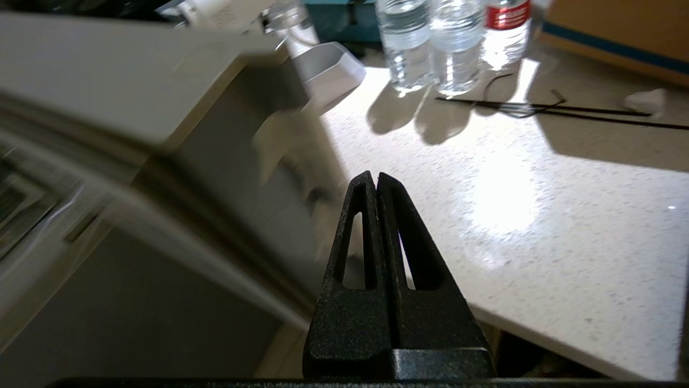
- What's the distance from my viewpoint to the speckled pale counter located at (484,215)? Tell me briefly.
- About 409 mm.
- What's the distance from my viewpoint to the spot at pixel (212,348)? Tell me briefly.
- About 984 mm.
- What's the distance from my viewpoint to the spot at pixel (301,46)? Tell me briefly.
- About 637 mm.
- What's the distance from my viewpoint to the spot at pixel (332,20)? Tell me briefly.
- About 628 mm.
- What's the distance from my viewpoint to the spot at pixel (501,193)? Tell me briefly.
- About 419 mm.
- What's the distance from my viewpoint to the spot at pixel (671,263)? Tell me briefly.
- About 329 mm.
